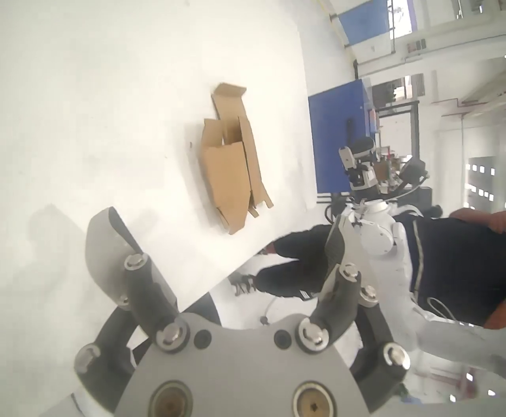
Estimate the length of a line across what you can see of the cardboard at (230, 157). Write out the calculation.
Physical size ≈ 20.8 cm
Edge pixels: (215, 89), (245, 218)
Size in pixels = √((245 − 215)² + (218 − 89)²) = 132 px
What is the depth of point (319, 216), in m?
2.900
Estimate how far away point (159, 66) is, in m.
0.221
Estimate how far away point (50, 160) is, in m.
0.145
